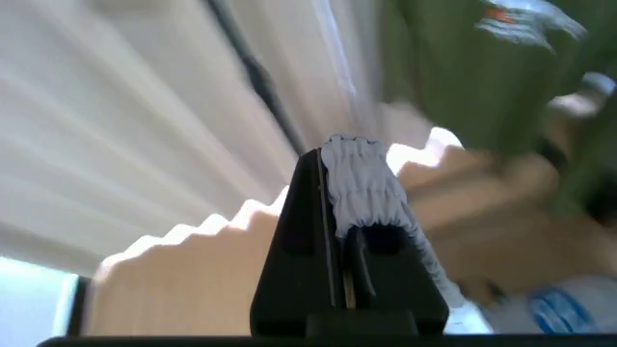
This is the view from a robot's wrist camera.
Between the surface at (527,213) and the surface at (93,64), the one closer to the camera is the surface at (93,64).
The real-world distance between the surface at (93,64) and the surface at (84,326) is approximately 1307 millimeters.
The estimated depth of the surface at (84,326) from the camera is 1410 millimeters.
